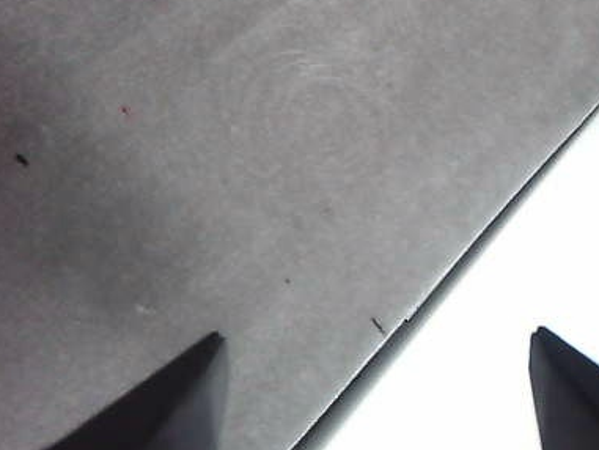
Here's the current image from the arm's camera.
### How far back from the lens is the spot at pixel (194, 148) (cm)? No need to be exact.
Approximately 31 cm.

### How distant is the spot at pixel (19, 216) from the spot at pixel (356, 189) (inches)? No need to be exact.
5 in or so.

